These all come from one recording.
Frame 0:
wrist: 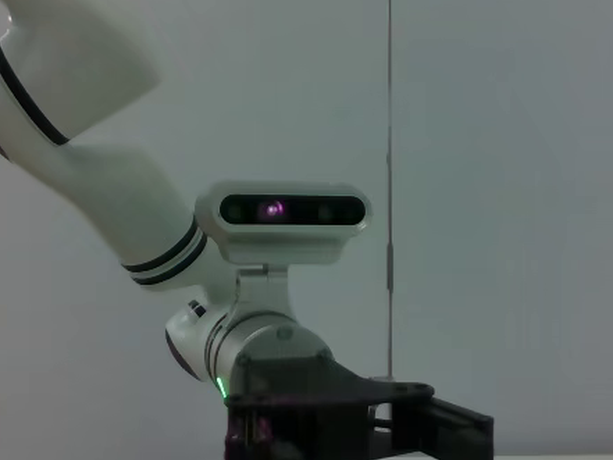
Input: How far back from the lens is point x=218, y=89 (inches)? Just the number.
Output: 28.4
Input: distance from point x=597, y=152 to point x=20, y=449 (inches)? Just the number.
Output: 22.7
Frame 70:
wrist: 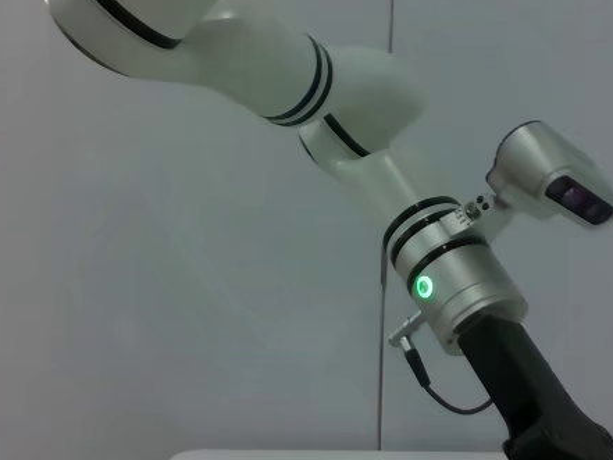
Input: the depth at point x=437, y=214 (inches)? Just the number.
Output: 21.6
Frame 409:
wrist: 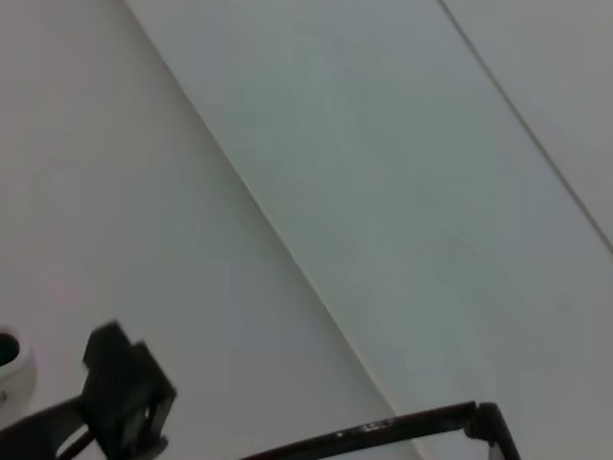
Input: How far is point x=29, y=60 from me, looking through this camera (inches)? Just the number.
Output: 30.0
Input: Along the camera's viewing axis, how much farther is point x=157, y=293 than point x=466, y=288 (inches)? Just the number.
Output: 4.6
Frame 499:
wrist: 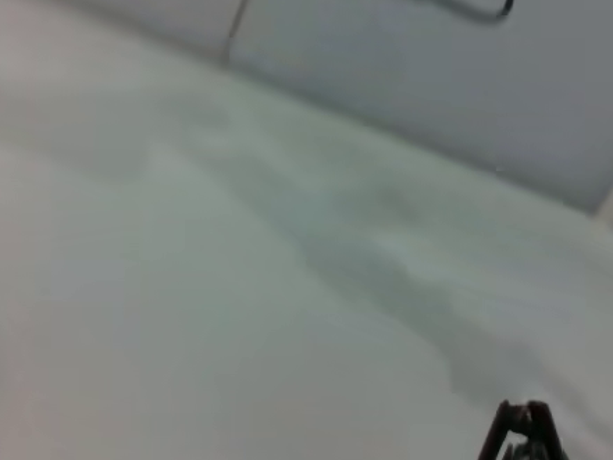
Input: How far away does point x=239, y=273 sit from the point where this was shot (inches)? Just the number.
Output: 18.2
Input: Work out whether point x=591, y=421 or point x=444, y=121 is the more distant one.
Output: point x=444, y=121
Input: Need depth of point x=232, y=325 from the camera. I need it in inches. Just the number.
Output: 16.6
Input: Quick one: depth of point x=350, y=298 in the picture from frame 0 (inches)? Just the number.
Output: 29.5
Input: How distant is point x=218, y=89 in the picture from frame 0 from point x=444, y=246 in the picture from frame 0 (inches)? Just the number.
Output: 9.4
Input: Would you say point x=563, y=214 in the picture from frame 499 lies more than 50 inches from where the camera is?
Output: No
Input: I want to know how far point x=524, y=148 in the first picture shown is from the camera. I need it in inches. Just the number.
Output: 28.7
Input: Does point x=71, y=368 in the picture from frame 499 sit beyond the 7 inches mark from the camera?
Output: Yes
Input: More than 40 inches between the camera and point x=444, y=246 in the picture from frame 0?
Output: No
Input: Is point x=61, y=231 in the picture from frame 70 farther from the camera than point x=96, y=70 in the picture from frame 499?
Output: Yes
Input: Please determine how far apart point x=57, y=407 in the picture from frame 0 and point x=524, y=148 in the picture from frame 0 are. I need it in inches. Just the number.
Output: 18.7
